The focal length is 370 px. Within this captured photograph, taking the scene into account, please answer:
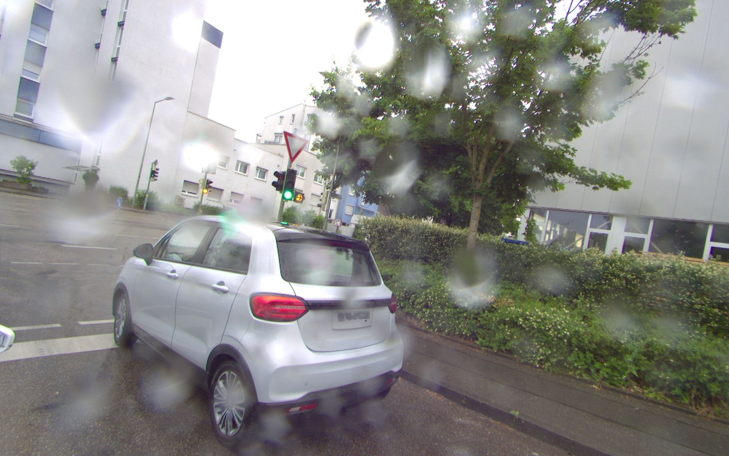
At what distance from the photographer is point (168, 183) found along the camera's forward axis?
33.4 meters

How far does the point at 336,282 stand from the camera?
3.72m

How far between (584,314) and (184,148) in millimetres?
36063

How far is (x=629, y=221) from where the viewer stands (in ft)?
47.1

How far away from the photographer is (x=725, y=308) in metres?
5.46

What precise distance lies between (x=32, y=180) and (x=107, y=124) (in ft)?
25.0

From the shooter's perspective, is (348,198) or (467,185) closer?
(467,185)

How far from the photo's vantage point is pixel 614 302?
253 inches

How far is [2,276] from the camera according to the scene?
6.56m

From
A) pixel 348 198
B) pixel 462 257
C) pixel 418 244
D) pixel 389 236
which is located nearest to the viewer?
pixel 462 257

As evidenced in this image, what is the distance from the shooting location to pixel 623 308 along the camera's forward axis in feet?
20.3

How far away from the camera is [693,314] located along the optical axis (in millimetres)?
5858

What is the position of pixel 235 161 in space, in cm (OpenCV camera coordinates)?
(-1364, -771, 3921)

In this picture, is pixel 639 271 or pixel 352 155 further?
pixel 352 155

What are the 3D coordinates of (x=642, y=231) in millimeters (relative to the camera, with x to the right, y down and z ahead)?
(10364, -255, 14041)

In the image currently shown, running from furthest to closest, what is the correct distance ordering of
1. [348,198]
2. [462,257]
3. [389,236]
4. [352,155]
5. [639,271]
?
[348,198] > [352,155] > [389,236] > [462,257] > [639,271]

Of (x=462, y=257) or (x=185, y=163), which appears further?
(x=185, y=163)

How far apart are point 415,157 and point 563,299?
4.49 m

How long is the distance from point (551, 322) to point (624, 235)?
455 inches

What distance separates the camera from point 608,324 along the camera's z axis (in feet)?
18.8

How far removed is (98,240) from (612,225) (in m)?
19.3

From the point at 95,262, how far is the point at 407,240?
7991mm

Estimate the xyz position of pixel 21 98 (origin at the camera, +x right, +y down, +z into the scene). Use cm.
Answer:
(-2632, -1020, 2856)
